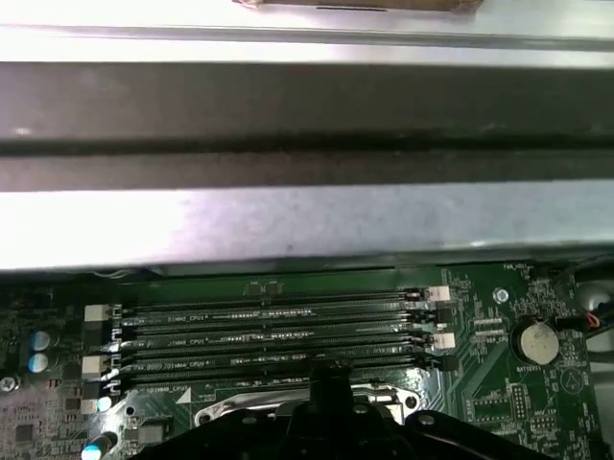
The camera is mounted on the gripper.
How far from the camera would you say the surface at x=123, y=384 is in centimetres?
About 16.4 cm from the camera.

The surface at x=335, y=28 closer than 50 cm to the lens? Write 1 for yes and 0 for no.
1

What distance separates the surface at x=336, y=311 from the camera in centimetres?
Depth: 18.2 cm.

So how far away from us is the surface at x=77, y=399 in this picture in centimetres?
Somewhere near 16.5 cm.

How far from the camera would you say the surface at x=527, y=305 is in centimetres?
19.5 cm from the camera.

From the camera, how far is the surface at x=15, y=396 in centimetres?
Maybe 16.3 cm.

What's the z-distance of the surface at x=105, y=399 from the camera in centimetres?
15.9 cm or so.

